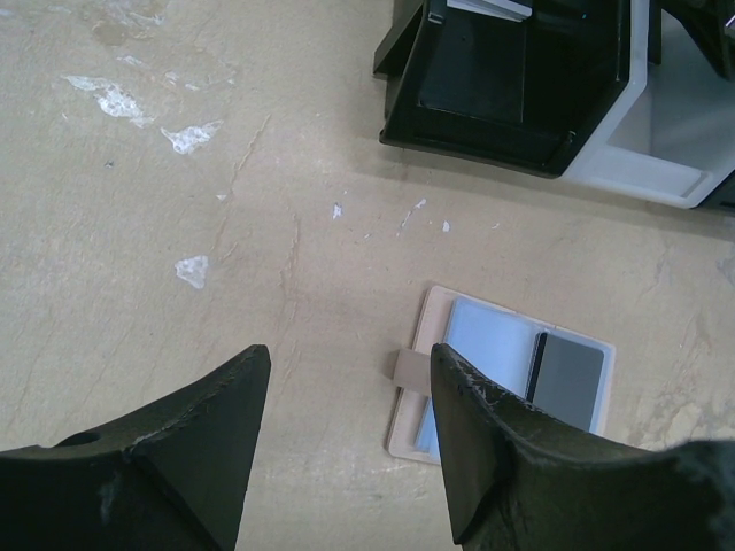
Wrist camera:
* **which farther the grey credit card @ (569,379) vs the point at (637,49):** grey credit card @ (569,379)
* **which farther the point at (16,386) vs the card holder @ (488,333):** card holder @ (488,333)
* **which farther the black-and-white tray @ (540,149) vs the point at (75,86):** black-and-white tray @ (540,149)
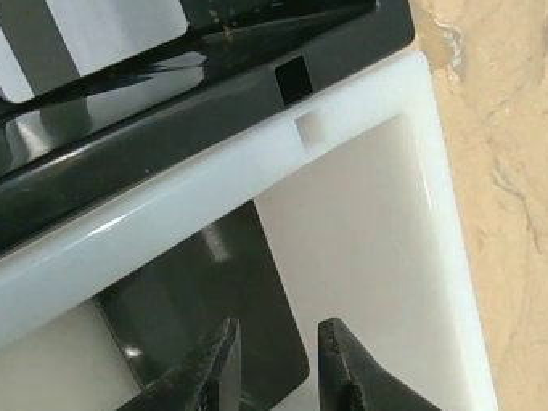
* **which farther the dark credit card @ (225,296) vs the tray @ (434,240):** dark credit card
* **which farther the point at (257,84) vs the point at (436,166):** point at (436,166)
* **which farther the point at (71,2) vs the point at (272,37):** point at (71,2)
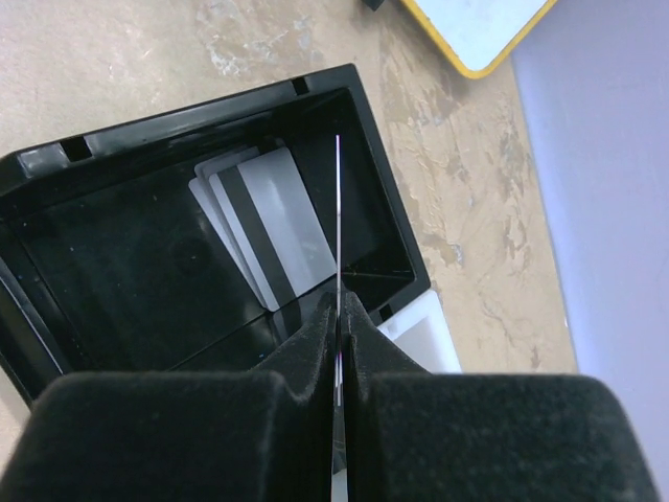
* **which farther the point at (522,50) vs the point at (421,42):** point at (522,50)
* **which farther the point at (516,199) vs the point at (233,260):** point at (516,199)
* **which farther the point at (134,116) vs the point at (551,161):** point at (551,161)
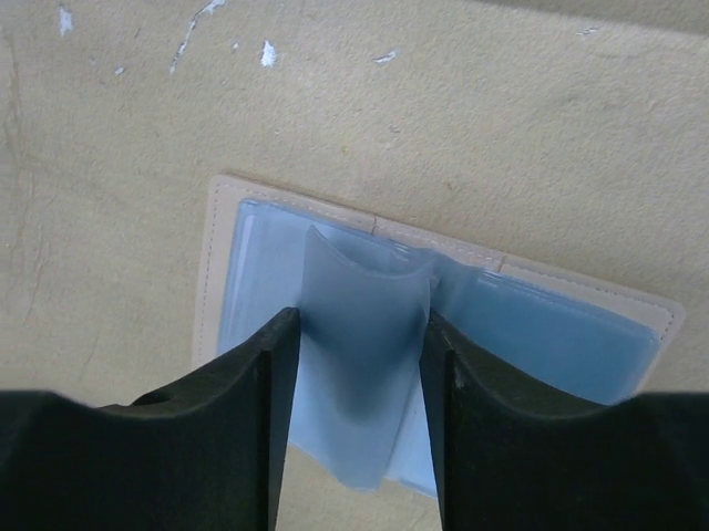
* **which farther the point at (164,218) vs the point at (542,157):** point at (164,218)
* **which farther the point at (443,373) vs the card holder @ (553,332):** card holder @ (553,332)
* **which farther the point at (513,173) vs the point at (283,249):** point at (283,249)
